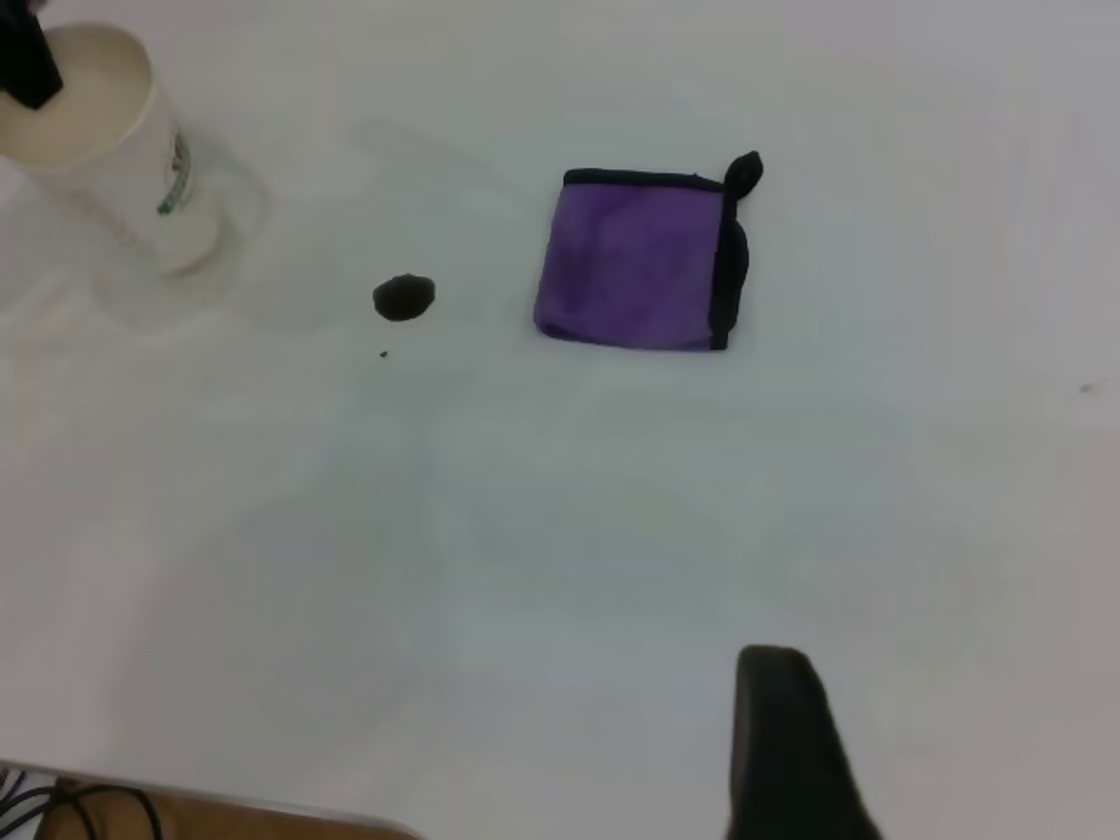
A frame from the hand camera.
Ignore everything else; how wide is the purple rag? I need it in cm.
about 11.3 centimeters
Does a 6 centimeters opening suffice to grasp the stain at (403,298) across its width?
yes
